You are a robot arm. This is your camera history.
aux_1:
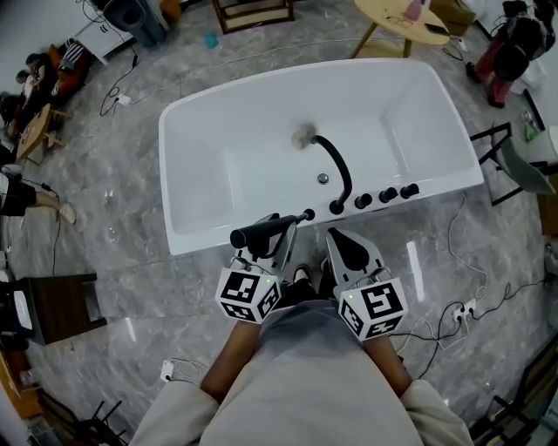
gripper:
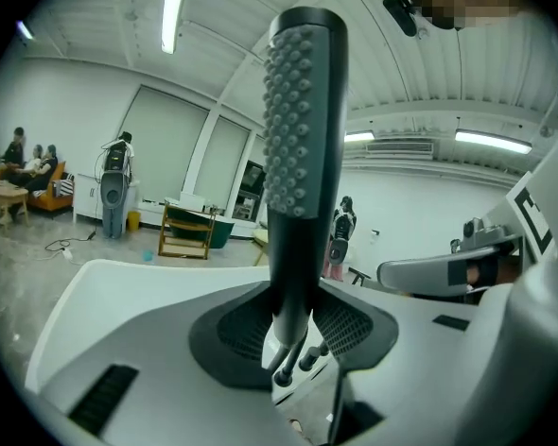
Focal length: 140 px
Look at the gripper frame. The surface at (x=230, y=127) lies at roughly 8.8 feet from the camera.
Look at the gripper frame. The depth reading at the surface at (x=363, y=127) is 6.6 feet.
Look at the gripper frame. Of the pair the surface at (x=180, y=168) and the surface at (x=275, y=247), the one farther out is the surface at (x=180, y=168).
